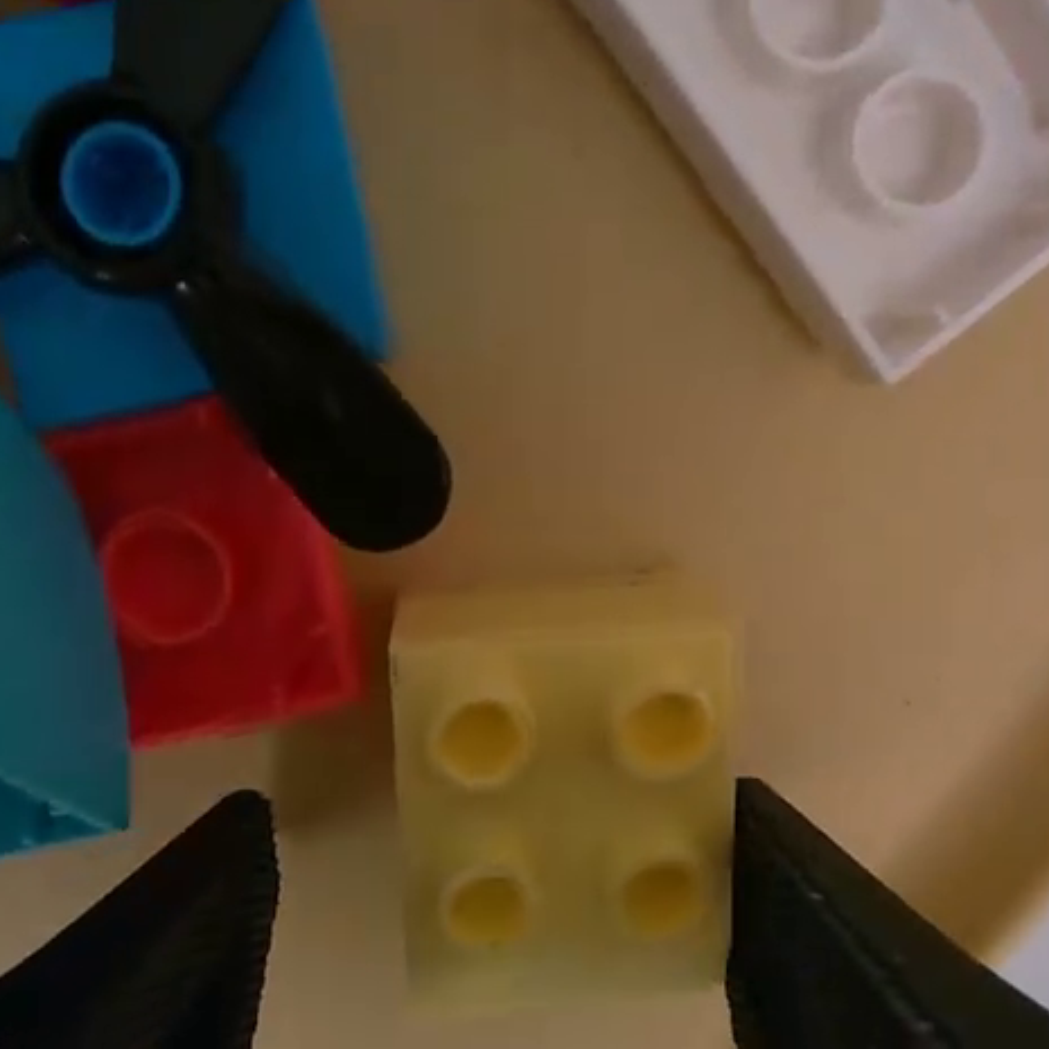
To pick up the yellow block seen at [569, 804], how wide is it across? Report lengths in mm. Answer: 32
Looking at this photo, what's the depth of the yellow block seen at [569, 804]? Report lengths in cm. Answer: 8.3
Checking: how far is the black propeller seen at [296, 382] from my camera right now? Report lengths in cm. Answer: 7.0
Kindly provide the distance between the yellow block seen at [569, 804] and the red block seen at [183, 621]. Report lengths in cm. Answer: 4.1
